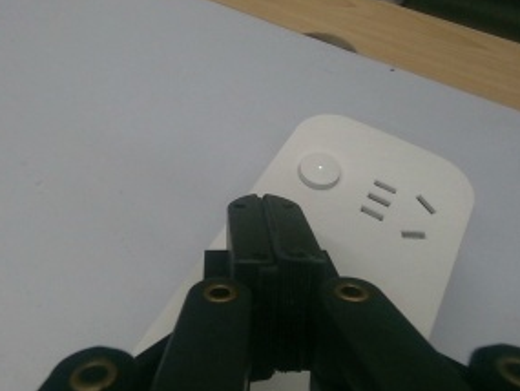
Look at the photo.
[request] To move the power strip farther from the middle of the picture, which way would it have to go, left or right?
[reply] right
[request] If you widened the canvas to add room next to the power strip on the side away from the round button @ x=322, y=170, which edge would you extend, left or right?
[reply] right
